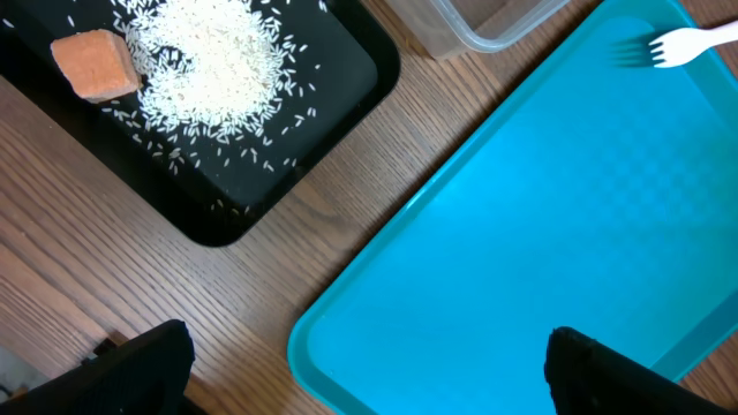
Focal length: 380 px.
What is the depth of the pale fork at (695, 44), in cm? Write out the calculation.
Actual size ≈ 2.0 cm
Edge pixels: (691, 28), (699, 54)
Size in the image = √((699 - 691)² + (54 - 28)²) = 27 px
Distance from the camera = focal length × actual size / size in the image = 380 × 2.0 / 27 = 28.1 cm
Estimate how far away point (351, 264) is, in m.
0.291
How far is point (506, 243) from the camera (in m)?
0.312
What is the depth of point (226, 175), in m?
0.279
